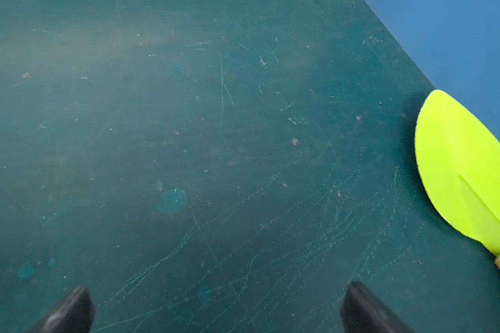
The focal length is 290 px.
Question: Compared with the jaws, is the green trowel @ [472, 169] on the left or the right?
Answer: right

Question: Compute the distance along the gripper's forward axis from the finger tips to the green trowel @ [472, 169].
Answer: 11.8 cm

